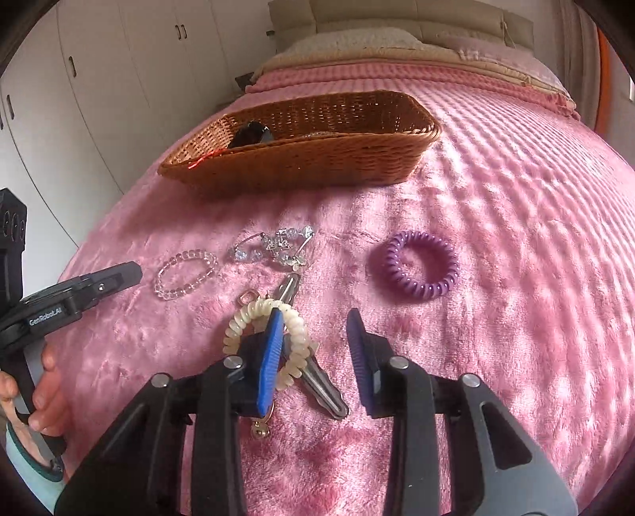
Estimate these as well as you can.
Q1. Give an estimate of the distance between the point at (x=441, y=253) and the point at (x=345, y=161). I need it in cm.
A1. ~10.6cm

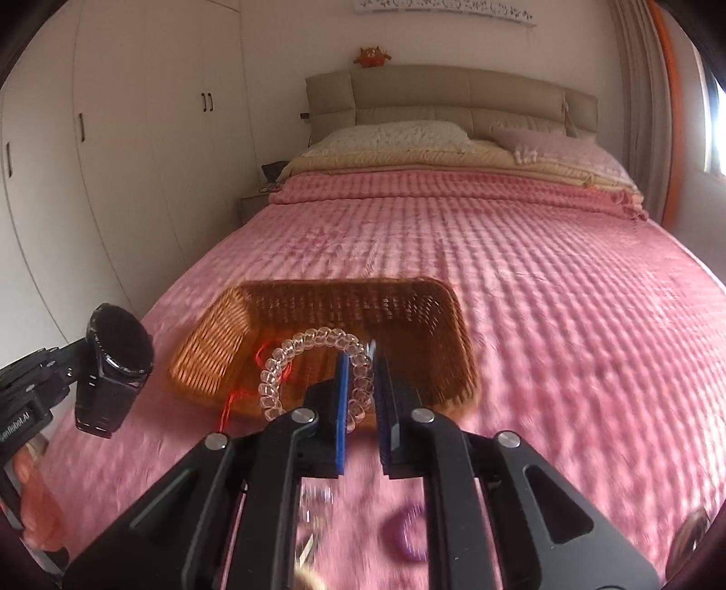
Q2. Give an estimate of the distance between the point at (x=200, y=378) and the point at (x=227, y=349). I need it in cm.
A2. ~6.2cm

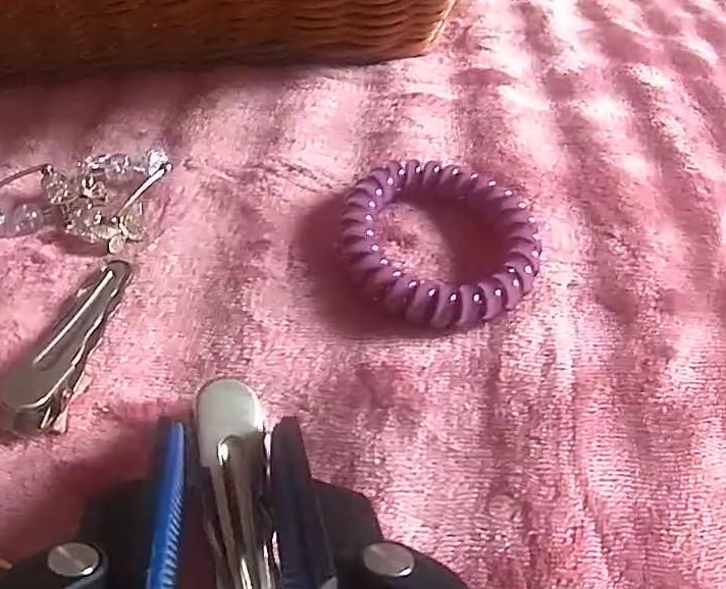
Q3. Give an estimate of the distance between the point at (x=647, y=212) and the point at (x=706, y=579). I need it in cm.
A3. ~10.8cm

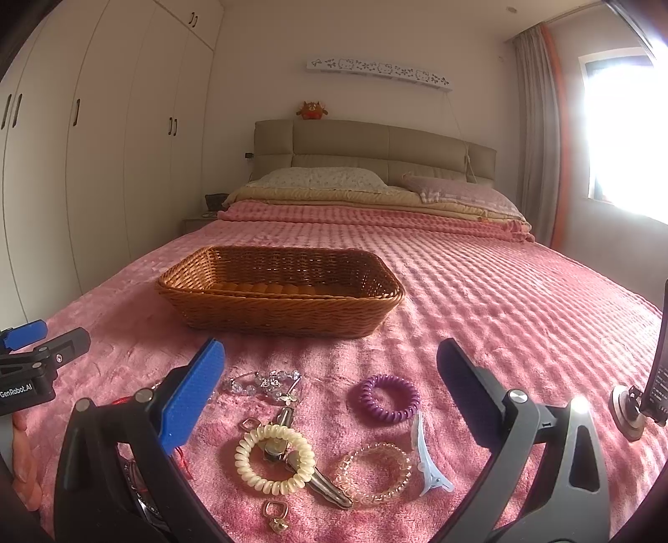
Q4. Give an estimate of the distance between the point at (x=414, y=438) and the point at (x=184, y=95). I need it in cm.
A4. ~212.8cm

